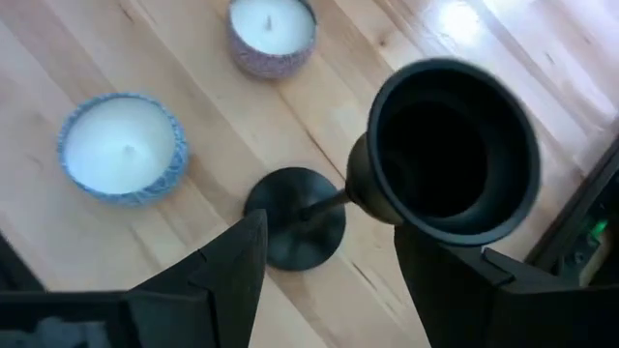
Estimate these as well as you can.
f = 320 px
The candle holder near (138,197) sits toward which compass direction, west or east, if this photo was taken with the camera level and looking north?
Answer: West
Which half, bottom or top, does the candle holder near (138,197) occupy after the frame is given a three-quarter turn clockwise?
Answer: Bottom
